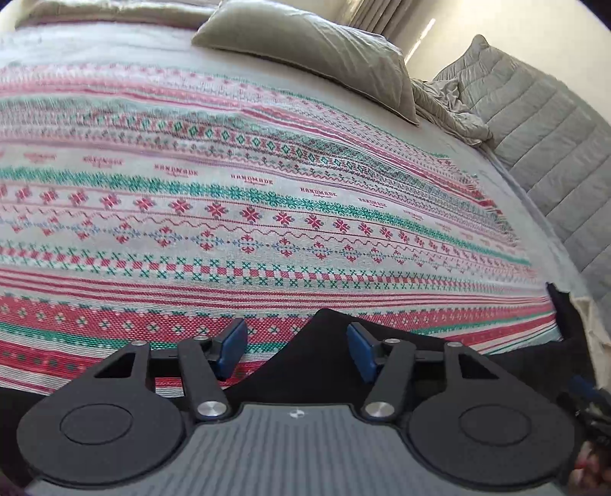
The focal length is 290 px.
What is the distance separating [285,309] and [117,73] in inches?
15.53

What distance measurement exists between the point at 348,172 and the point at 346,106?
28.7 centimetres

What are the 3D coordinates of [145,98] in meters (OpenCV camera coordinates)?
(-0.176, -0.188, 0.254)

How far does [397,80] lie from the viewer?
2.114 feet

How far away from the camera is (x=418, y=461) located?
1.70 inches

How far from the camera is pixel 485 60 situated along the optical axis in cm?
102.8

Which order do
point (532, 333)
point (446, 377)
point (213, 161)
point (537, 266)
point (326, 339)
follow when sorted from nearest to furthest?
point (446, 377), point (326, 339), point (213, 161), point (532, 333), point (537, 266)

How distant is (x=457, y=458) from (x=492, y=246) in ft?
1.647

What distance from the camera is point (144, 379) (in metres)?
0.069

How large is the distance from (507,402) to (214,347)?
98 millimetres

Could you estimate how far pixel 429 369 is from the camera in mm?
82

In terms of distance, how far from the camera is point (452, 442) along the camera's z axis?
0.045m

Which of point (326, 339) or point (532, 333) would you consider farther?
point (532, 333)

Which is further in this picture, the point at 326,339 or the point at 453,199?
the point at 453,199

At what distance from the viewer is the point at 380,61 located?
613mm

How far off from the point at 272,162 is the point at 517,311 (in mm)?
400

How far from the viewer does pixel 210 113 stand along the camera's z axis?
0.280 m

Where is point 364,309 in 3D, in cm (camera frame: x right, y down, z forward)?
(4.9, 3.6, 20.2)

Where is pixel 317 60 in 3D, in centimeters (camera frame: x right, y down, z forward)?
(4.9, -48.5, 56.1)

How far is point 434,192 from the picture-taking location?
42.4 cm

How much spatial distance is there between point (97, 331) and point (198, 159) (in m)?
0.168

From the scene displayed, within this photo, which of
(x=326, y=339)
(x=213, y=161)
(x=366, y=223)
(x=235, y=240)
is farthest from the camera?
(x=366, y=223)

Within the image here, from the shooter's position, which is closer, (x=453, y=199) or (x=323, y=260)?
(x=323, y=260)
